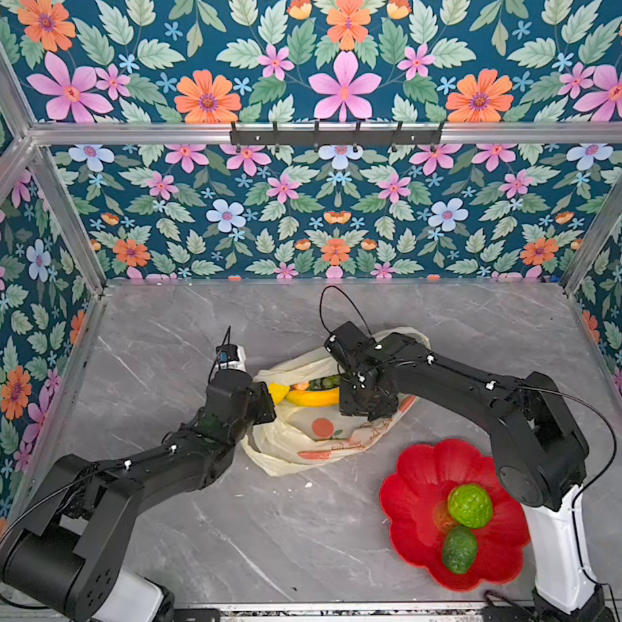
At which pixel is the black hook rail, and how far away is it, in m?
(401, 135), 0.933 m
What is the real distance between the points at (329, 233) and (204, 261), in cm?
31.8
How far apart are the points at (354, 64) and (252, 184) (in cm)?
31.9
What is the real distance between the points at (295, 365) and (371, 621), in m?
0.448
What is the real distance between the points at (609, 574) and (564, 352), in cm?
45.5
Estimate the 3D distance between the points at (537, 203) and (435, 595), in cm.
82.2
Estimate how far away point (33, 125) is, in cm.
94.2
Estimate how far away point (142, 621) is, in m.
0.626
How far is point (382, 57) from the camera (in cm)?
85.7
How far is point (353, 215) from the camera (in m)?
1.119
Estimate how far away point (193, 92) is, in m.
0.904
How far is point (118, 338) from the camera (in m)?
1.122
